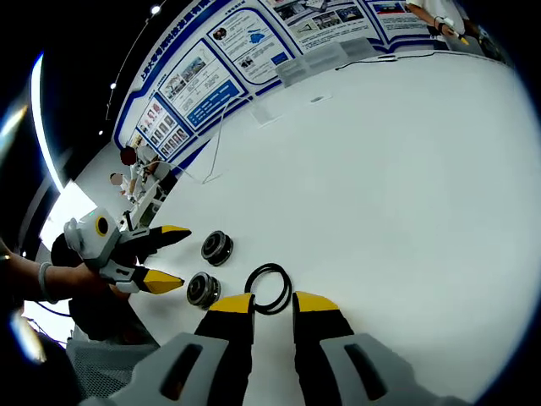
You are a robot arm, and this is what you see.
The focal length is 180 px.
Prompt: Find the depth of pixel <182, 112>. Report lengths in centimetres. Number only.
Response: 224.8

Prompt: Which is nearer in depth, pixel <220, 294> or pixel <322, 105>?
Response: pixel <220, 294>

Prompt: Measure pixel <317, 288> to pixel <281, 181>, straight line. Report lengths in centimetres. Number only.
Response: 16.1

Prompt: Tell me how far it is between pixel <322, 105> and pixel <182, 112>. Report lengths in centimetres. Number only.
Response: 274.5

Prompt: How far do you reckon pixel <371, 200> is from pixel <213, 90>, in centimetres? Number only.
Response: 256.1

